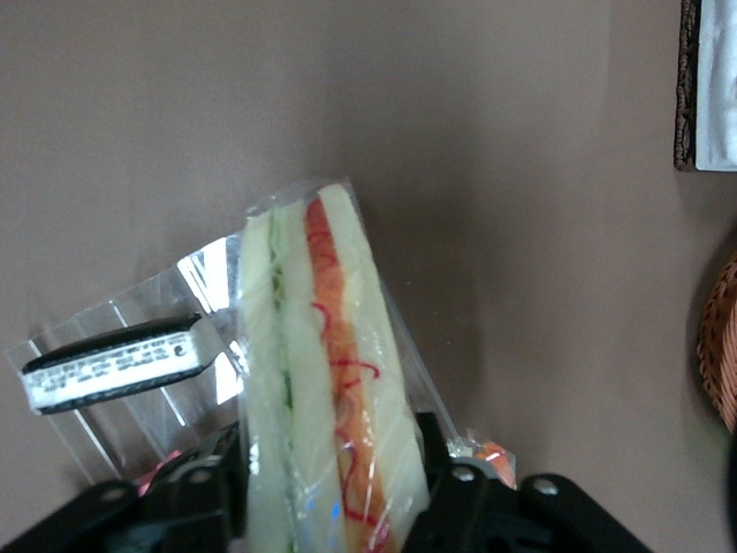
In three-dimensional space, how far apart are the sandwich at (328, 380) and the surface at (595, 186)? A rough figure will do.
33 cm
Tell me how far into the scene the sandwich at (328, 380) sits, measured from the camera. A rough figure will do.
13 cm
Judging from the image, how far is the surface at (373, 399) from the surface at (4, 363)? A rough figure will do.
34 cm
I need the actual distance from the surface at (367, 154) to the surface at (568, 327), not the on-screen one. A rough figure will do.
23 cm
Guess how far the surface at (641, 536) is from the lens. A rough figure will do.
42 cm
For the surface at (595, 186) and the surface at (373, 399), whose distance to the camera is larger?
the surface at (595, 186)
Do you think the surface at (4, 363) or the surface at (592, 411) is closer to the camera?
the surface at (4, 363)
What's the depth to the surface at (568, 327)? A rough figure will do.
38 cm
